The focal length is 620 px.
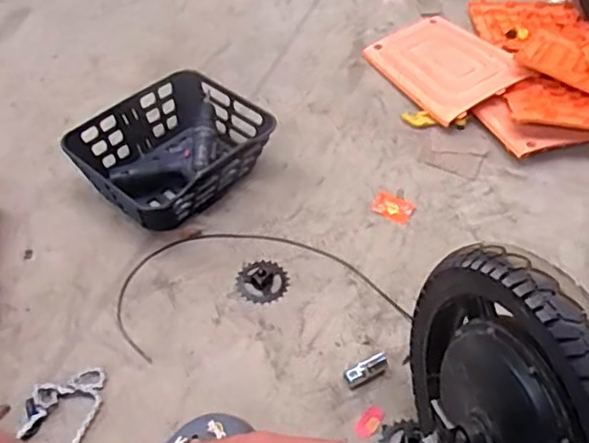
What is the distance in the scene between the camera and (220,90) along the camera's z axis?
1240 millimetres

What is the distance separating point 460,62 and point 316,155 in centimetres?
42.7

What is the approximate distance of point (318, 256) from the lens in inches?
43.04

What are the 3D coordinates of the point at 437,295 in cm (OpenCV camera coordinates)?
(17.0, 8.7, 73.8)

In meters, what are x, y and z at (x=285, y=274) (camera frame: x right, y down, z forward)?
(-0.015, 0.091, 1.063)

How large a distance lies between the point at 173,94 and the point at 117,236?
321mm

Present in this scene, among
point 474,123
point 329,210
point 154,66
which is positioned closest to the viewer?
point 329,210

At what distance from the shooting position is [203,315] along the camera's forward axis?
100.4 cm

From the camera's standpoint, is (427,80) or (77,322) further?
(427,80)

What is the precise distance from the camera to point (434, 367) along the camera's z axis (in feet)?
2.640

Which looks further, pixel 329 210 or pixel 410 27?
pixel 410 27

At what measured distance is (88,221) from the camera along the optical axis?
1.130 m

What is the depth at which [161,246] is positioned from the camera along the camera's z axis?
109.2 cm

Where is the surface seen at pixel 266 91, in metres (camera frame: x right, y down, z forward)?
(-0.062, -0.292, 1.403)

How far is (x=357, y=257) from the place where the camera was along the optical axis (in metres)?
1.097

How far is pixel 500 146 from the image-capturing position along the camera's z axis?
1272 millimetres

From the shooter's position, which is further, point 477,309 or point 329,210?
point 329,210

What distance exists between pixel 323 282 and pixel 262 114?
36.4 centimetres

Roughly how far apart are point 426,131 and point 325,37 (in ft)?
1.353

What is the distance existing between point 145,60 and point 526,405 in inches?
46.66

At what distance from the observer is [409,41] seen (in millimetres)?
1494

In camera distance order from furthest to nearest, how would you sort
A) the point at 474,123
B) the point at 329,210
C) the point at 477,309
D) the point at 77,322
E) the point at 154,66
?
the point at 154,66
the point at 474,123
the point at 329,210
the point at 77,322
the point at 477,309

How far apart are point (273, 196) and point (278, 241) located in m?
0.109
